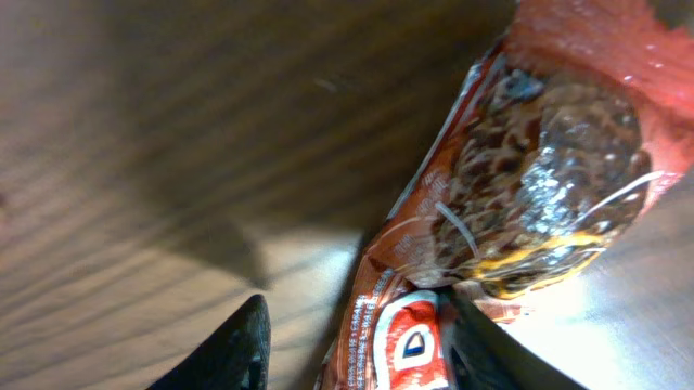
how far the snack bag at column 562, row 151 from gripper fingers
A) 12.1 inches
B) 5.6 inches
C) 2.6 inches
C)

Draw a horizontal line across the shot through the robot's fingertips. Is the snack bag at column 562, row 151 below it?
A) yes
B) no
B)

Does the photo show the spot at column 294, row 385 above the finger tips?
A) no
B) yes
A)

